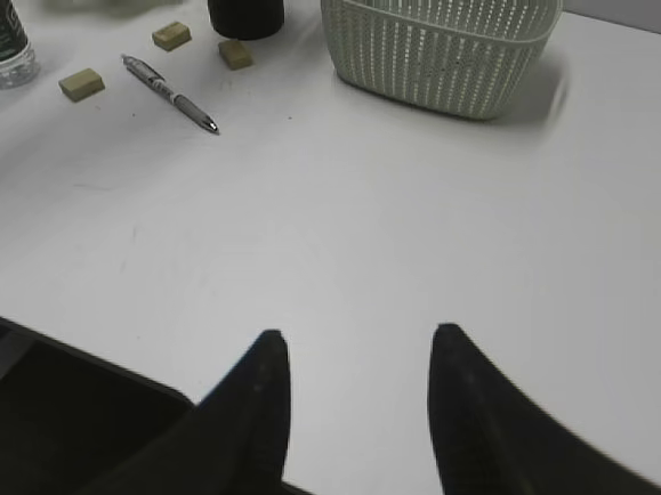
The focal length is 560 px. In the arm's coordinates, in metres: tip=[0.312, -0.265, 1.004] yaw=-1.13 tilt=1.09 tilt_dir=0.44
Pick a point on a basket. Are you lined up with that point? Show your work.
Basket: pixel (454, 57)
Where the gripper would land if lowered straight down: below the image
Offset right in the image ≈ 0.084 m
Offset up in the image ≈ 0.359 m
Image right, in the arm's axes = (cos(yaw), sin(yaw)) = (cos(-1.13), sin(-1.13)) = (0.427, -0.904)
Image up, in the arm's axes = (-sin(yaw), cos(yaw)) = (0.904, 0.427)
Move = offset right × image right + offset up × image up = 0.084 × (0.427, -0.904) + 0.359 × (0.904, 0.427) = (0.360, 0.077) m
Target = tip + move = (0.312, -0.265) + (0.360, 0.077) = (0.672, -0.188) m
Distance to move = √(0.360² + 0.077²) = 0.368 m
Lined up (within 0.02 m)? 0.368 ≥ 0.02, so no
